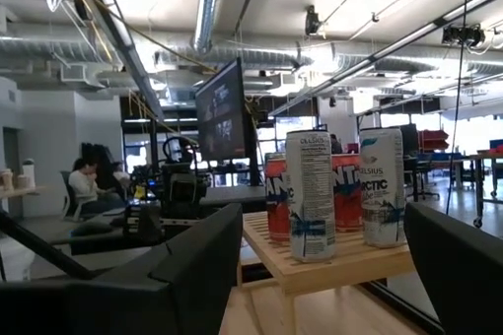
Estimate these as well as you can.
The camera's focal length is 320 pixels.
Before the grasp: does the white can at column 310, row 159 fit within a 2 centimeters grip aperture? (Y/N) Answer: N
